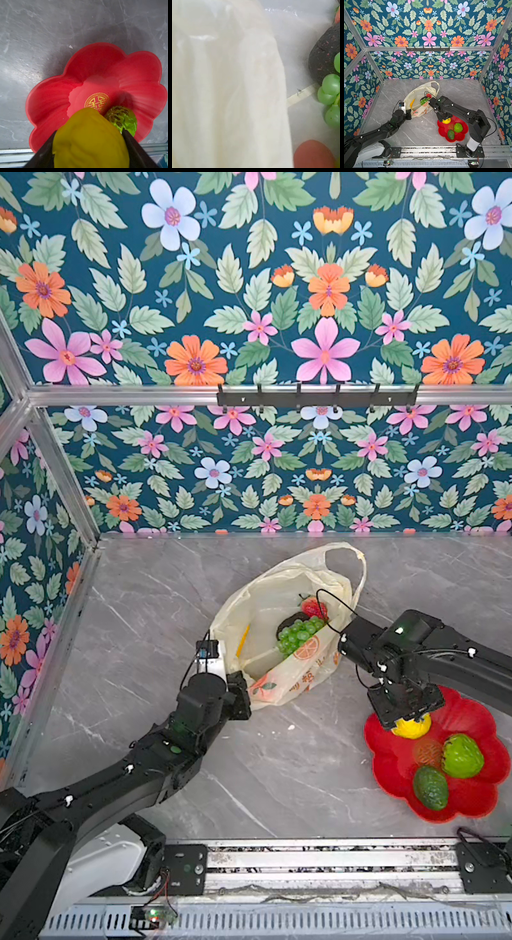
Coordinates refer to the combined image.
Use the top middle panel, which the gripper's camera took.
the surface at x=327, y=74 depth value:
0.207 m
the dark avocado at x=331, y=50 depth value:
0.206 m
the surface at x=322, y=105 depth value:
0.226 m
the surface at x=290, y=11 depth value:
0.275 m
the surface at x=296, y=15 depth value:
0.277 m
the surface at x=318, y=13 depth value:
0.278 m
